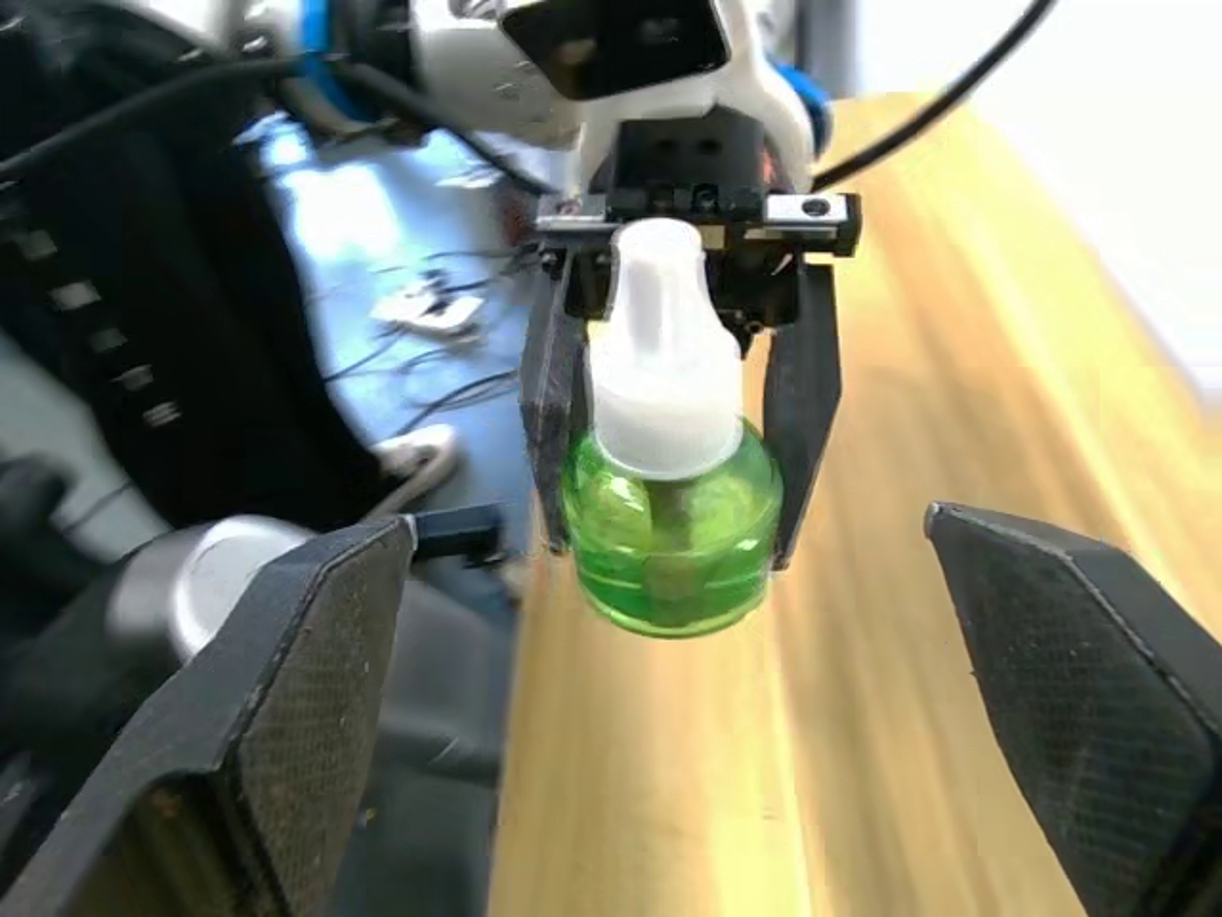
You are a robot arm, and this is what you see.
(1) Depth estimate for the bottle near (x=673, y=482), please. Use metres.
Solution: 0.129
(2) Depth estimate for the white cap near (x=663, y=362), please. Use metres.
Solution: 0.117
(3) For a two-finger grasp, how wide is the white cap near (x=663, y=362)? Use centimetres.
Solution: 2.4
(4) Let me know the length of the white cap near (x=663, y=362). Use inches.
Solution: 1.6
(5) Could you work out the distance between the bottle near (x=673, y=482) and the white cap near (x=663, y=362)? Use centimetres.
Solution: 2.3
